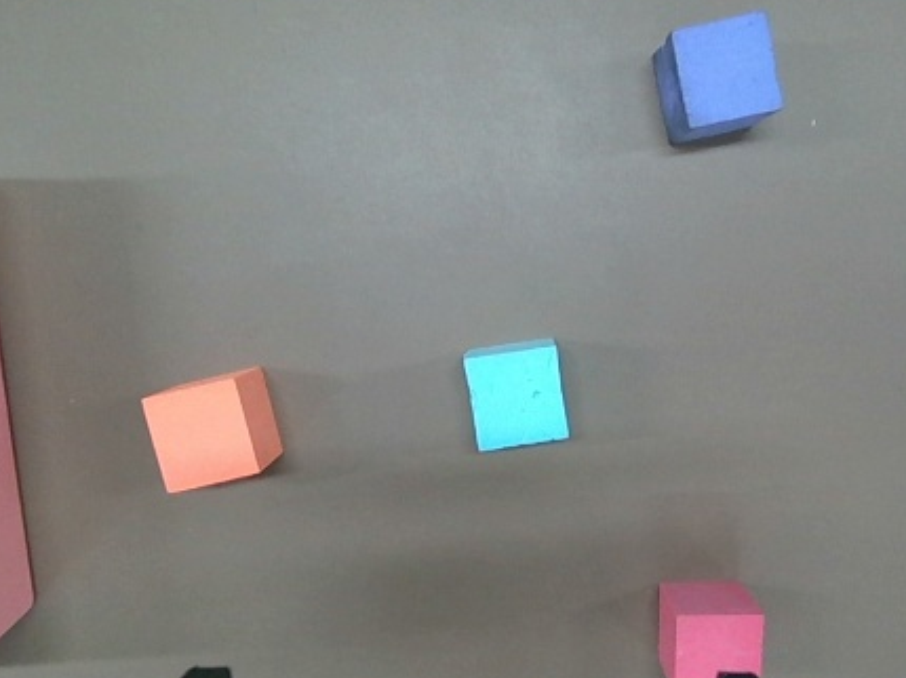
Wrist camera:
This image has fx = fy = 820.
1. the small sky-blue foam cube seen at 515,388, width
2.2 inches
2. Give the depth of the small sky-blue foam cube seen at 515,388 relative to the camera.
19.9 inches
